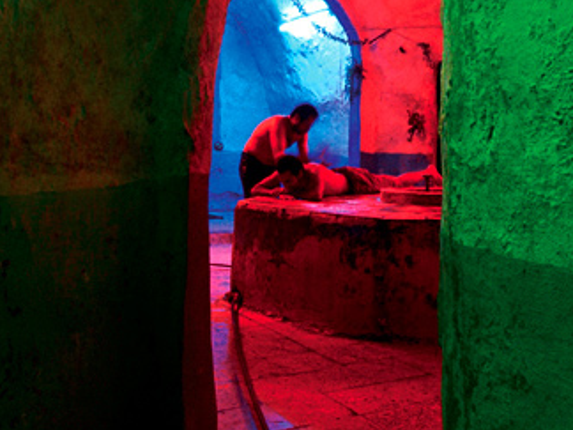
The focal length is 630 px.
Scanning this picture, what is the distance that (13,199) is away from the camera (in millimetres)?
1986

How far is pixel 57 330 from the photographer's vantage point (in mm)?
2242

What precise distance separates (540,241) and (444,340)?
17.5 inches

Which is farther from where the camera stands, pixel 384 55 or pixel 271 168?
pixel 384 55

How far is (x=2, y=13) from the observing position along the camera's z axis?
1856 mm

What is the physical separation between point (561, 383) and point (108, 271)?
1708 mm

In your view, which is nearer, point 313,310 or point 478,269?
point 478,269

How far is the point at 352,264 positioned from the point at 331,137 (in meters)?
8.57

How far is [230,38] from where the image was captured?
16.0 m

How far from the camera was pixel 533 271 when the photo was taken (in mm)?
1217

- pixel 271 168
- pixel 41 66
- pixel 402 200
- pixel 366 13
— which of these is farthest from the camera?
pixel 366 13

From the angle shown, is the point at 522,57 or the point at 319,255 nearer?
the point at 522,57

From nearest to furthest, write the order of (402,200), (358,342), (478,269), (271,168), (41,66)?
(478,269)
(41,66)
(358,342)
(402,200)
(271,168)

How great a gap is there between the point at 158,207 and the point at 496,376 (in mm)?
1614

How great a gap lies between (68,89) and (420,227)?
3.18 metres

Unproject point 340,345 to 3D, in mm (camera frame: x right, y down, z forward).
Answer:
(413, 943, 4742)

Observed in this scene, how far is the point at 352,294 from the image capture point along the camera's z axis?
4949 millimetres

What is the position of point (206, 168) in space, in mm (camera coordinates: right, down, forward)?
(-346, -211, 2787)

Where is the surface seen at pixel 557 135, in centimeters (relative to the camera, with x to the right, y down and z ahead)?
(52, -15, 114)

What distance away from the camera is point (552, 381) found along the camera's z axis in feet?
3.96

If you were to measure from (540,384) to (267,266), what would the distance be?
4.35 m

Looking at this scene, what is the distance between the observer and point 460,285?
1424mm

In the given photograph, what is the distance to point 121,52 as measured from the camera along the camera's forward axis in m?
2.37
